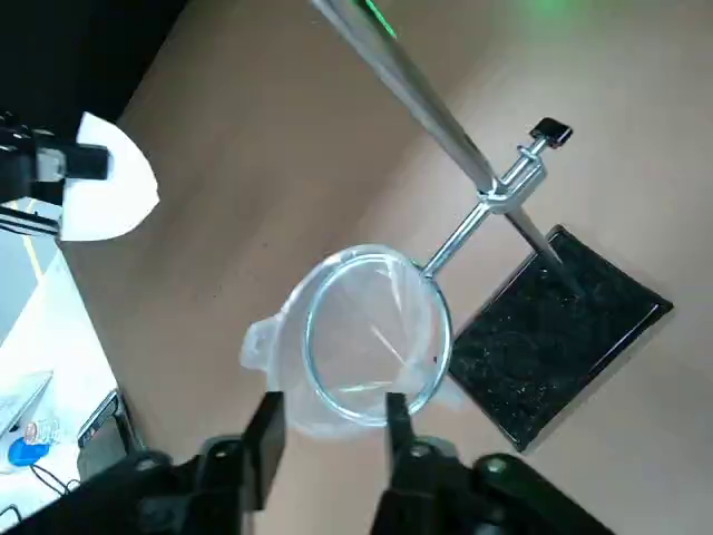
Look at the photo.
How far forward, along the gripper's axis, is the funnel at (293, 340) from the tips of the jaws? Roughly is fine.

~0.06 metres.

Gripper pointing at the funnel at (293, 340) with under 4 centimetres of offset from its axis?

Yes.

